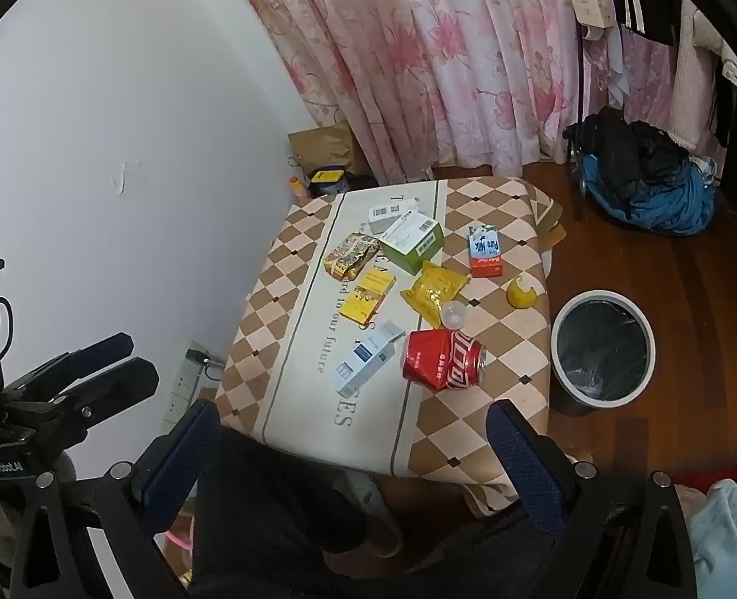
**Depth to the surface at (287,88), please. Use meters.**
1.097

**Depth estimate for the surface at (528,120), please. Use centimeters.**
102.2

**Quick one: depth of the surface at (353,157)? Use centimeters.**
128.4

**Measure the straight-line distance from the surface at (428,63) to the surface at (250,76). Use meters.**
0.724

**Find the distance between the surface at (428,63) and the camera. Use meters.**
0.887

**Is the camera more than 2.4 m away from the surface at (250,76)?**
no

